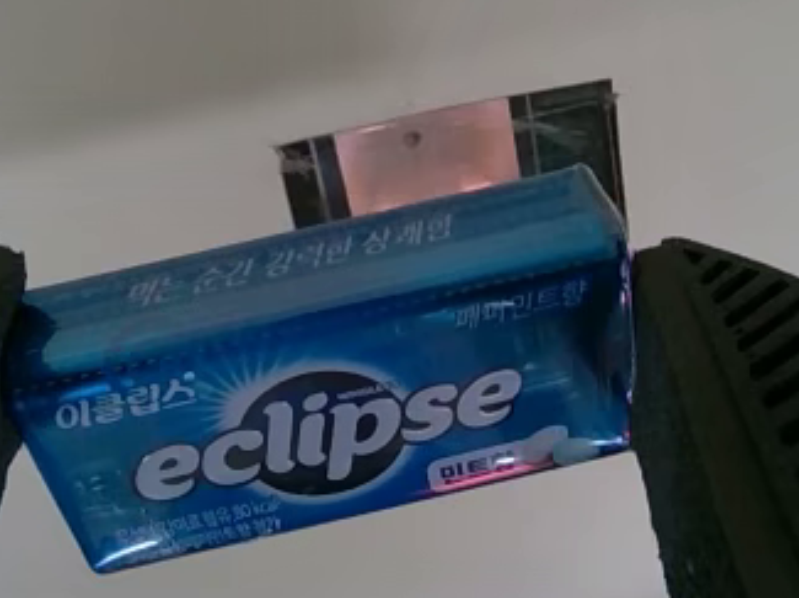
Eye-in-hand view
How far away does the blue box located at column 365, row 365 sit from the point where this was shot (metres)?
Roughly 0.114 metres from the viewpoint.

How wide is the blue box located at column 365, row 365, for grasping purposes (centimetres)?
Somewhere near 3.7 centimetres.

